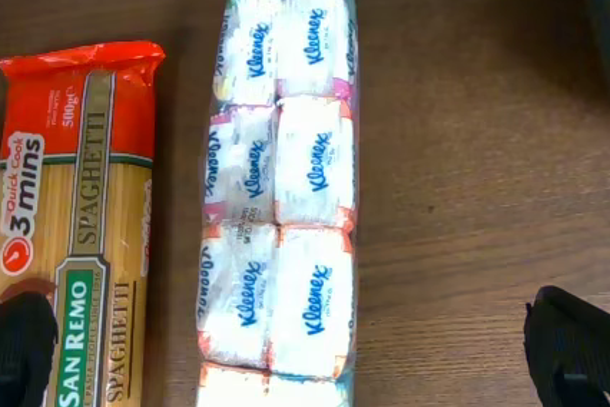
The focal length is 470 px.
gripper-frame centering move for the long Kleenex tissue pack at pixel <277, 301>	Left: 9 mm, then down: 53 mm.
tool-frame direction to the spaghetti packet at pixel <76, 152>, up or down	Down.
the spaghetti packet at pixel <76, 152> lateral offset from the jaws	Left: 116 mm.
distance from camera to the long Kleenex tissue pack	172 mm.
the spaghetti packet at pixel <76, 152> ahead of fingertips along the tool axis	144 mm.
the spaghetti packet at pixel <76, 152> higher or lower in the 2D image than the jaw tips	Higher.
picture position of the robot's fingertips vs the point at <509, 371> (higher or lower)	Higher.
